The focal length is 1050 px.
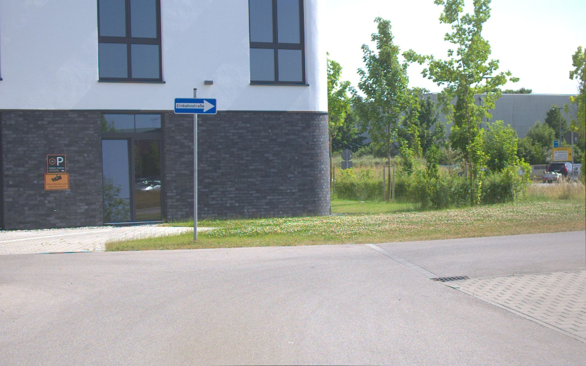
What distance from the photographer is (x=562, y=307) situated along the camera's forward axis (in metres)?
11.4

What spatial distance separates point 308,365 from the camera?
8102mm

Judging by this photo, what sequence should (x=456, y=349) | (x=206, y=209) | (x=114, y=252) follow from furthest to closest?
1. (x=206, y=209)
2. (x=114, y=252)
3. (x=456, y=349)

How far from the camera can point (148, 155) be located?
1063 inches

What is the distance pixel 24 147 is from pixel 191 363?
17.9m

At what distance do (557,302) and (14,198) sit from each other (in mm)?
16421

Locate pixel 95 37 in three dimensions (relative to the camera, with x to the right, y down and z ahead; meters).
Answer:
(-4.87, -3.50, 25.97)

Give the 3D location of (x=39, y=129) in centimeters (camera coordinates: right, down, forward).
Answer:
(-609, -119, 2536)

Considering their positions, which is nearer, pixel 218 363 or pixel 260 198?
pixel 218 363

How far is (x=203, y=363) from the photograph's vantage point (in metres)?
8.26

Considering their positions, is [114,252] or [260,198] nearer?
[114,252]

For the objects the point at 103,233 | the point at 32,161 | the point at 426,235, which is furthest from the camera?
the point at 32,161

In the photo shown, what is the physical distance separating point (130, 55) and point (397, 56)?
44.4 feet

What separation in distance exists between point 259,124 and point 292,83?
154cm

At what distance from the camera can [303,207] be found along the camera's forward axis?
28.4 m

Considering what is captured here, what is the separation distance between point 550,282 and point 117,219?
49.2ft

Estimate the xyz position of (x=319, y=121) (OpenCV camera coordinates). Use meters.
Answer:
(0.78, -1.57, 28.61)

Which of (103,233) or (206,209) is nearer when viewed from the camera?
(103,233)

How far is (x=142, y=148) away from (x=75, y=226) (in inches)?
104

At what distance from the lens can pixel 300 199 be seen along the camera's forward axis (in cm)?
2833

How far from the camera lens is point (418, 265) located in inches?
639

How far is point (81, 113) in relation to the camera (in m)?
25.8

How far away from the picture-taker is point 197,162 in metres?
27.1
